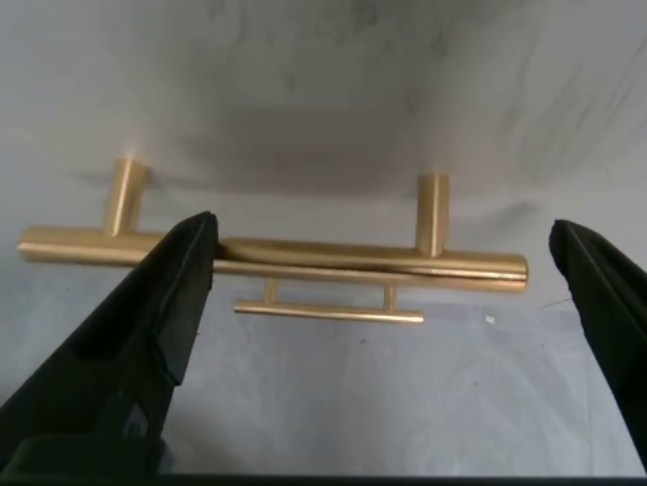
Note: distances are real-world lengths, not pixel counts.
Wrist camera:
Give me the direct distance from the spot at pixel x=214, y=381 to the spot at pixel x=275, y=425. Round it. Spell it out.
Answer:
Nine centimetres
Quick sanity check: the spot at pixel x=20, y=366 more than 30 centimetres out from the camera?
Answer:
Yes
What distance is there between the spot at pixel x=541, y=358 and the spot at pixel x=422, y=462? Round it. Spell it out.
Answer:
Nineteen centimetres
Report the depth value at the spot at pixel x=275, y=425. Round it. Spell it out.
Answer:
Fifty-five centimetres
What's the camera depth reading for the spot at pixel x=387, y=435? Round it. Spell it out.
Answer:
Fifty-three centimetres
how far away is the spot at pixel x=422, y=462 from the camera in this shot
Round it. Spell it out.
Answer:
Fifty-two centimetres
Please tell me the depth of the spot at pixel x=541, y=358 as seen from the camera. Round it. Spell it out.
Answer:
Fifty-two centimetres
How far into the scene is the spot at pixel x=214, y=381, counting from the camera? Round it. Spell it out.
Answer:
Fifty-seven centimetres
